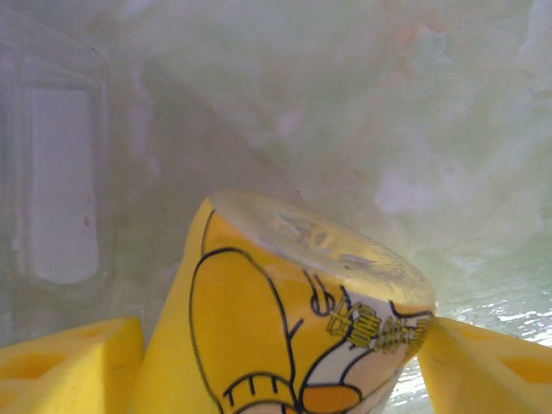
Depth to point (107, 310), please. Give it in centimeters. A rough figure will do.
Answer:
It's 14 cm away.
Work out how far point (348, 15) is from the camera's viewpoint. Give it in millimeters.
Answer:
116 mm from the camera.
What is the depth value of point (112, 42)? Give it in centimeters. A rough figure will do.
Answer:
About 12 cm.
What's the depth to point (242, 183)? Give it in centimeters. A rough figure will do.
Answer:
I'd say 13 cm.
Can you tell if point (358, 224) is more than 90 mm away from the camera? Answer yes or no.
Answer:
yes
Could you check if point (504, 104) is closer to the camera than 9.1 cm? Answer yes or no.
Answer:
no
